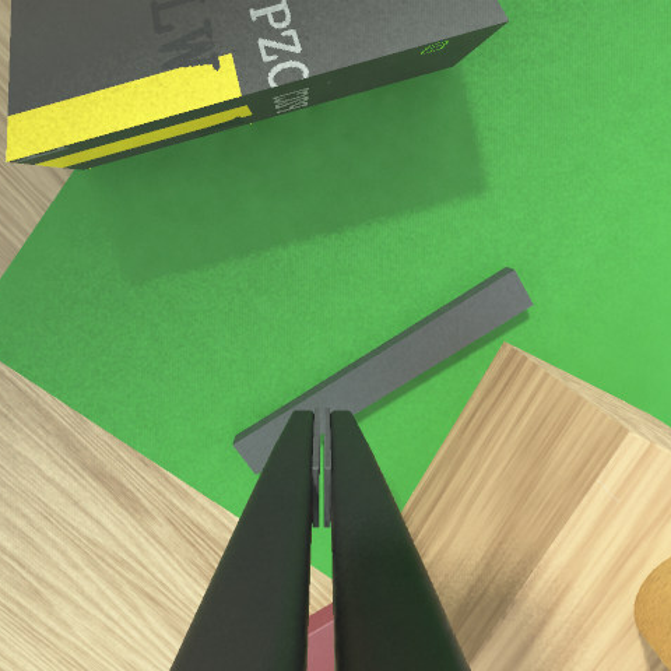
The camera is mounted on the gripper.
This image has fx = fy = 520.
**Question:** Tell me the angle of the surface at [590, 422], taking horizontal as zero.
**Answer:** 90 deg.

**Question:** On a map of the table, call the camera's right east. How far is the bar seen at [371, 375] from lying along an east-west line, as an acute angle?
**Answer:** 32 deg.

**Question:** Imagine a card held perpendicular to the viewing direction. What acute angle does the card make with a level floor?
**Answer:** 16 deg.

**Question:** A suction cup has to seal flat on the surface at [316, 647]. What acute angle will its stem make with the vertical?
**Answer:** 0 deg.

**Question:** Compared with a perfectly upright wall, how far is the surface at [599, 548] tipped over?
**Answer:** 90 deg.

